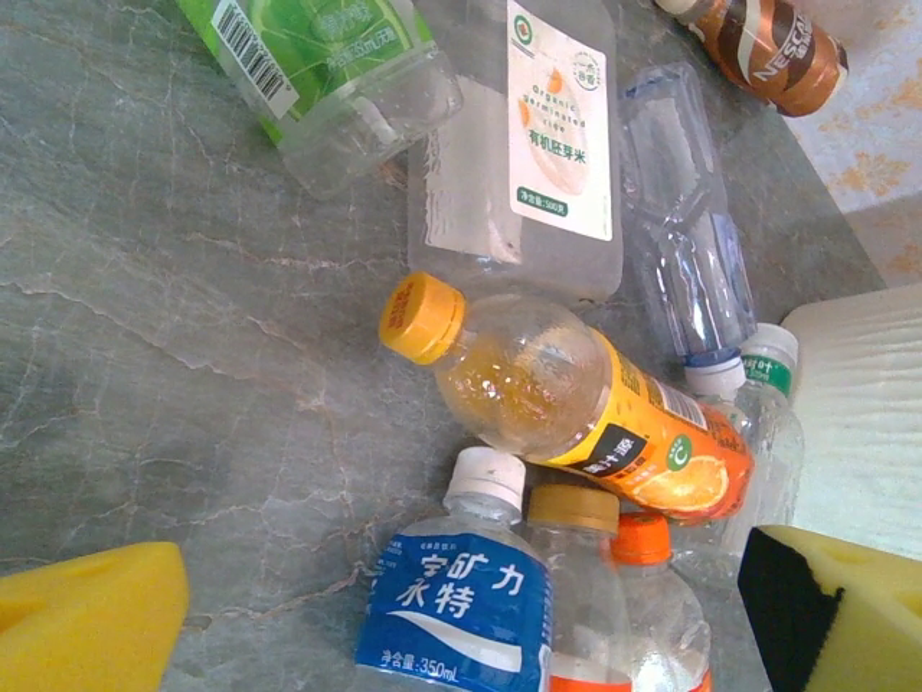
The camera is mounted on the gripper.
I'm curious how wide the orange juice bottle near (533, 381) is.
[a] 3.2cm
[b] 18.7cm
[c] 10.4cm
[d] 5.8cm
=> [d] 5.8cm
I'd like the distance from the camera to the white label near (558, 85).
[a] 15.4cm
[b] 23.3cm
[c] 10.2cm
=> [b] 23.3cm
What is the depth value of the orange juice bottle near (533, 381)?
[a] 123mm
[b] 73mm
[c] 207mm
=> [c] 207mm
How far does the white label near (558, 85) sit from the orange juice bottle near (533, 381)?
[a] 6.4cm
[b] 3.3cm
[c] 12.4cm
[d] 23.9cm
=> [c] 12.4cm
